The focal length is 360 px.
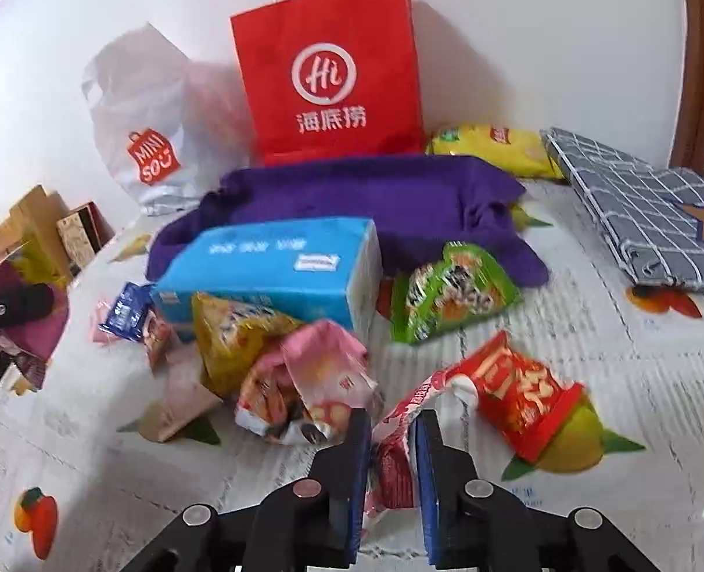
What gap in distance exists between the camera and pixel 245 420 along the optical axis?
0.508 ft

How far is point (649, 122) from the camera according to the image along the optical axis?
0.396 m

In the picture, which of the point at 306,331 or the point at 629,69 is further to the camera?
the point at 629,69

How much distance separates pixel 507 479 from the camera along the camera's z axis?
0.141 metres

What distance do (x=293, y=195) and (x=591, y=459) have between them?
1.405 feet

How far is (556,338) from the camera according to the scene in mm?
208

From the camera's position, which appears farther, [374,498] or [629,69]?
[629,69]

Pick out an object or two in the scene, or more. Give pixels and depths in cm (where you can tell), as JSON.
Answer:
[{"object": "red paper bag", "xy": [328, 74], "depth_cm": 39.6}, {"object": "small red-and-white wrapper", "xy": [395, 445]}, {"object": "green packet", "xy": [450, 291], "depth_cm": 21.3}, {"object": "red packet", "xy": [525, 393], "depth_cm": 16.2}, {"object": "yellow packet", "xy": [235, 335], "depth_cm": 16.6}, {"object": "pink crumpled packet", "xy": [311, 381], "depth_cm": 16.2}]

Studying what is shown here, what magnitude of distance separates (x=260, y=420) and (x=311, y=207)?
30.7cm

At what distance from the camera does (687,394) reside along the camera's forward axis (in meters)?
0.146

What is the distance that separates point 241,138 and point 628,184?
55.3cm

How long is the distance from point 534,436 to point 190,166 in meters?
0.528

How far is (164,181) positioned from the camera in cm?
49.2

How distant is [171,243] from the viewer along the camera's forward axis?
35.8 centimetres

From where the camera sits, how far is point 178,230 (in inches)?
14.61

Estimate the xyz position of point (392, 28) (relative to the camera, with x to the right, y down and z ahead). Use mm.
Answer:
(36, -305, 339)

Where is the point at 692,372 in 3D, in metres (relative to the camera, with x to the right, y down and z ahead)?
(0.231, 0.051, 0.156)

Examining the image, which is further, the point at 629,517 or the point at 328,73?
the point at 328,73
